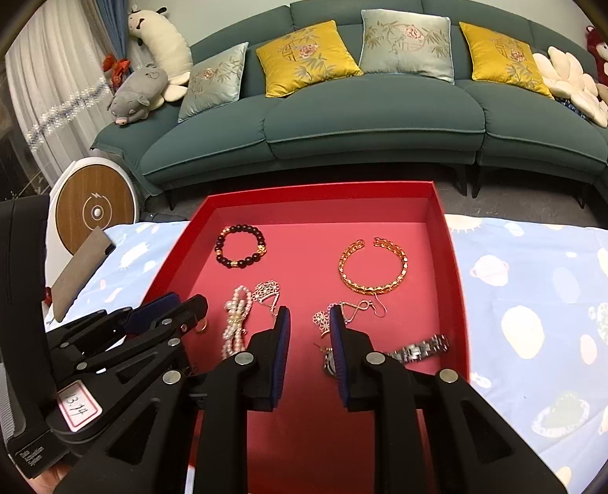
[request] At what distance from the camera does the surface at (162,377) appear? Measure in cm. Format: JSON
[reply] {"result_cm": 6.2}
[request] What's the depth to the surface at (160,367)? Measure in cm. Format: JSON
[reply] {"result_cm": 7.9}
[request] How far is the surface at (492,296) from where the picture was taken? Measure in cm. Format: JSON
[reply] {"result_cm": 14.9}
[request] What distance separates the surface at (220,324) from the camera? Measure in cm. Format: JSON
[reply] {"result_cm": 19.8}
